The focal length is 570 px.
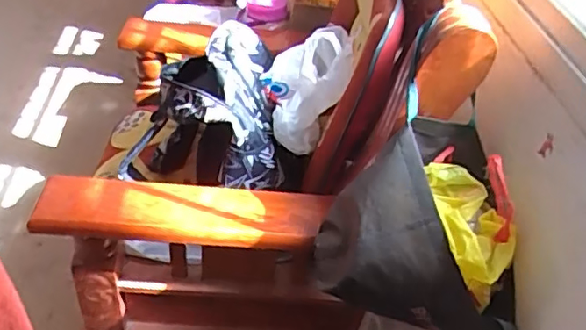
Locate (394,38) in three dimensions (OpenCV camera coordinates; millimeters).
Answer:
(176, -221, 997)

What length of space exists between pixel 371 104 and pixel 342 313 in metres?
0.42

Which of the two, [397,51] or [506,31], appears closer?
[506,31]

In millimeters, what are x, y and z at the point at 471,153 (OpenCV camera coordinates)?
(296, -20, 950)

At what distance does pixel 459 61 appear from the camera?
0.83 m

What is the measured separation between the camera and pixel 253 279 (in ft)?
3.74

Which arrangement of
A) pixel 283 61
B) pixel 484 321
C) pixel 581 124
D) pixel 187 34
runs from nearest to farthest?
pixel 581 124
pixel 484 321
pixel 283 61
pixel 187 34

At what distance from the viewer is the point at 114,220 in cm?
97.6

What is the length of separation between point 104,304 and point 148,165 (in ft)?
1.11

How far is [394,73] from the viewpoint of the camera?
39.60 inches

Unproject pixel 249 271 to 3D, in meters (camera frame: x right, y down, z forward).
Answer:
(-0.088, 0.215, 1.146)

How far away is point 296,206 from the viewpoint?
103.9 centimetres

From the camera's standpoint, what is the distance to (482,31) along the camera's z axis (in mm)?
788

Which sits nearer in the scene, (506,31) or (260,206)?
(506,31)

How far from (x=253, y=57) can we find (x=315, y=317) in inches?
23.32

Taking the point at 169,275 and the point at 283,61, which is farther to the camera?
the point at 283,61

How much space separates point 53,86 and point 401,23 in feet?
5.33

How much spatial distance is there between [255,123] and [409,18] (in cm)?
35.5

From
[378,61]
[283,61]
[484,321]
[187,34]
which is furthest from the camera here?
[187,34]

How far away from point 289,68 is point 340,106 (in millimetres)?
204

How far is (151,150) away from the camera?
1.38m

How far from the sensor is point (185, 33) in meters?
1.48

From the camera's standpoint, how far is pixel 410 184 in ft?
2.75
